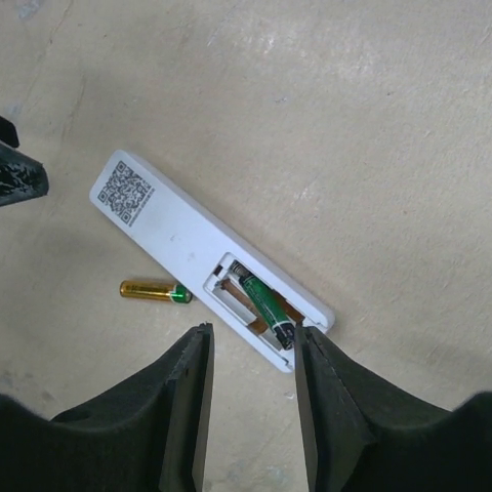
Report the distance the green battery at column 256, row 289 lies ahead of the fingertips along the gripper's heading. 5.2 centimetres
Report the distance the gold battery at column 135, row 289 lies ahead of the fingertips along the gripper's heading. 7.6 centimetres
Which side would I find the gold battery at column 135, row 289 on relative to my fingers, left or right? left
